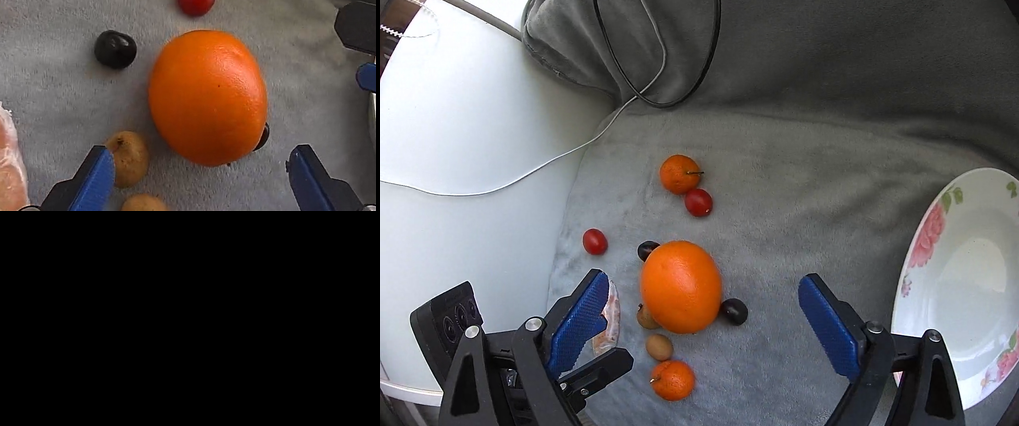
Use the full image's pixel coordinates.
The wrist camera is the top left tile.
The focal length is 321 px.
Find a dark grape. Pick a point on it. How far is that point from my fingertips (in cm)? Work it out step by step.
Where the fingertips would meet: at (203, 150), depth ≈ 13.1 cm
Dark grape: at (116, 49), depth ≈ 16.9 cm
Ahead = object depth − fingertip depth = 16.9 − 13.1 = 3.8 cm
Right of the fingertips ≈ -4.7 cm
Down from the fingertips ≈ -4.4 cm
Straight-line distance = √(ahead² + right² + down²) = √(3.8² + (-4.7)² + (-4.4)²) = 7.5 cm
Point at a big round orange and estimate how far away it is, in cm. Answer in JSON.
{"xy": [207, 96], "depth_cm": 14.9}
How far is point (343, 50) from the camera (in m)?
0.295
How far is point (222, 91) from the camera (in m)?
0.150
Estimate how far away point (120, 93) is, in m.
0.179
